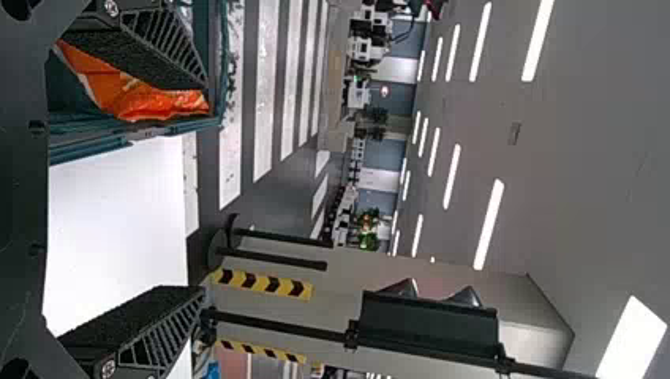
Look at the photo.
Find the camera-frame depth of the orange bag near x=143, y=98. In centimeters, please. 31.4
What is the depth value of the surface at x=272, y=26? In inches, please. 127.4
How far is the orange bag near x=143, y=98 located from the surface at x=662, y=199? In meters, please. 2.502
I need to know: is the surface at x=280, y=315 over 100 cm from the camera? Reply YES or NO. YES.
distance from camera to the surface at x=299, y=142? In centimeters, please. 514.3
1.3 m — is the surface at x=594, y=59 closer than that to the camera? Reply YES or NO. NO.
